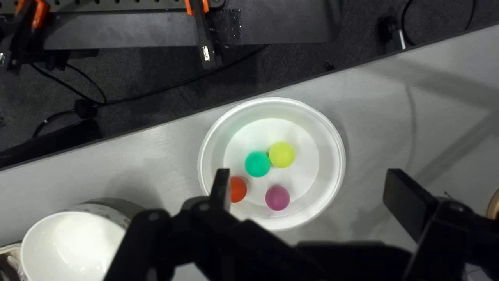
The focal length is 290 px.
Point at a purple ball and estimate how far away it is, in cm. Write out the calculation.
Position in the image: (278, 194)
Opposite edges: (268, 189), (286, 206)
Size in pixels = √((286 - 268)² + (206 - 189)²) = 25 px
Physical size ≈ 3.8 cm
Depth = focal length · physical size / size in pixels = 290 · 3.8 / 25 = 44.1 cm
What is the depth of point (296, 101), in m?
0.397
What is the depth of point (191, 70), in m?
1.139
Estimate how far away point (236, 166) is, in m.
0.464
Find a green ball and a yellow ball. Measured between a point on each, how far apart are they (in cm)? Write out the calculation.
Green ball: pixel (257, 163), depth ≈ 42.9 cm
Yellow ball: pixel (281, 152), depth ≈ 42.4 cm
Difference across the image ≈ 3.9 cm
Depth difference = 42.9 - 42.4 = 0.5 cm
Straight-line distance = √(difference across the image² + depth difference²) = √(3.9² + 0.5²) = 3.9 cm
